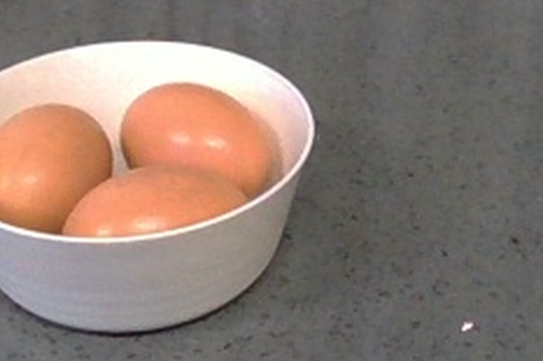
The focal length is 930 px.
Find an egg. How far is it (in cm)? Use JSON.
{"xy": [180, 122], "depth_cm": 30.1}
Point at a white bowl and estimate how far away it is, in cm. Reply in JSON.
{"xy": [117, 285], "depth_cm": 25.2}
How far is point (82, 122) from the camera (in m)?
0.304
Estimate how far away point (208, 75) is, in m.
0.327
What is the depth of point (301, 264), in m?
0.304
